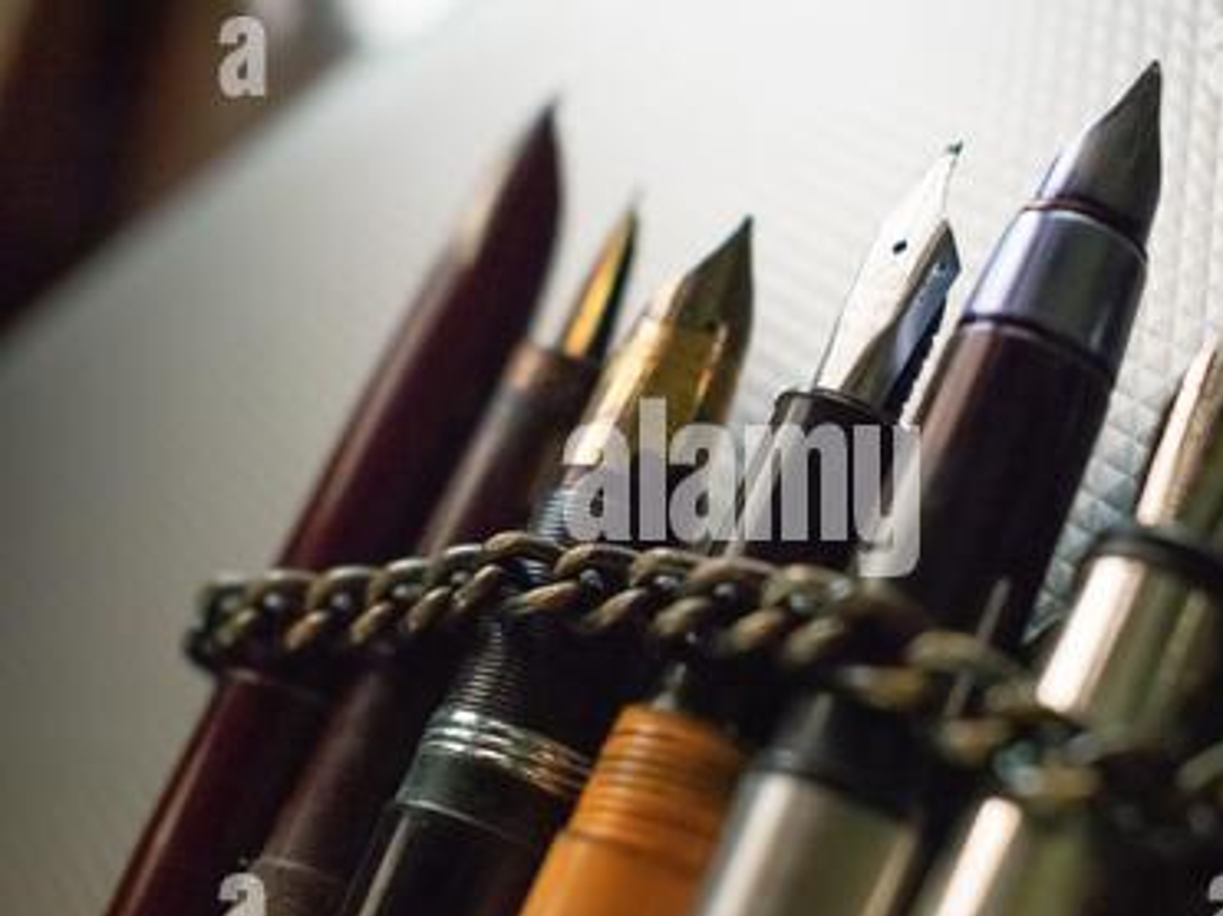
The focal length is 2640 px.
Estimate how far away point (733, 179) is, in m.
0.274
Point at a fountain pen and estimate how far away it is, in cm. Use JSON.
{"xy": [944, 561], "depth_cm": 18.0}
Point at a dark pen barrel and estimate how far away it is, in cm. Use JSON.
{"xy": [328, 535], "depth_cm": 23.5}
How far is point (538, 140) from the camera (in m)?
0.258
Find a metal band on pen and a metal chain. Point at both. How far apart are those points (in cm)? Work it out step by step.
Metal band on pen: at (506, 749), depth ≈ 19.3 cm
Metal chain: at (921, 673), depth ≈ 17.3 cm
Difference across the image ≈ 3.0 cm
Depth difference = 19.3 - 17.3 = 2.0 cm
Total distance = sqrt(difference across the image^2 + depth difference^2) = sqrt(3.0^2 + 2.0^2) = 3.6 cm
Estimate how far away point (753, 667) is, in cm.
18.3
